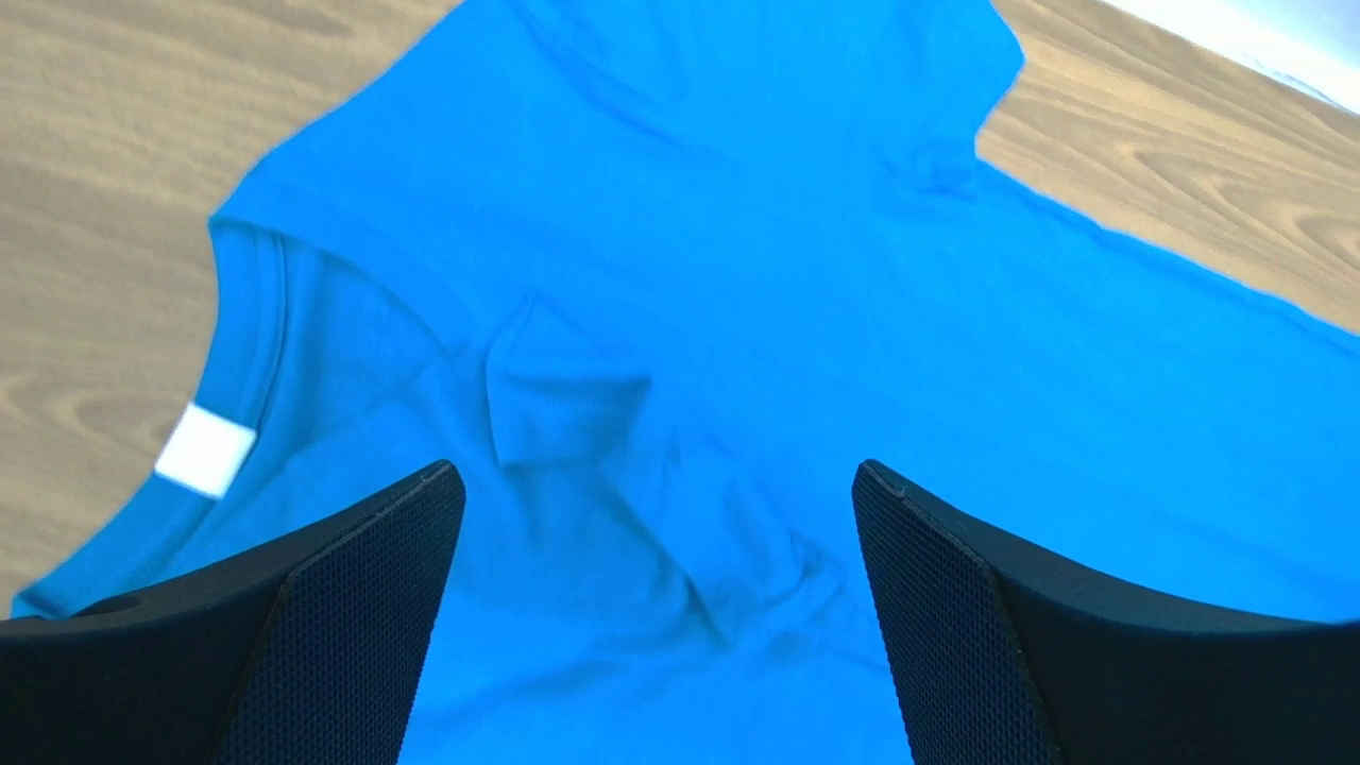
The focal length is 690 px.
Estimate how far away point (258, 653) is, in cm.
7.9
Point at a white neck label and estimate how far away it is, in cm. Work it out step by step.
Pixel: (204, 451)
Edges: (188, 488), (220, 417)
Apparent size = √((220 - 188)² + (488 - 417)²) = 78 px
True size ≈ 2.7 cm
Distance = focal length × true size / apparent size = 690 × 2.7 / 78 = 23.9 cm
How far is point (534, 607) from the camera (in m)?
0.26
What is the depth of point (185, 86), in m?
0.25
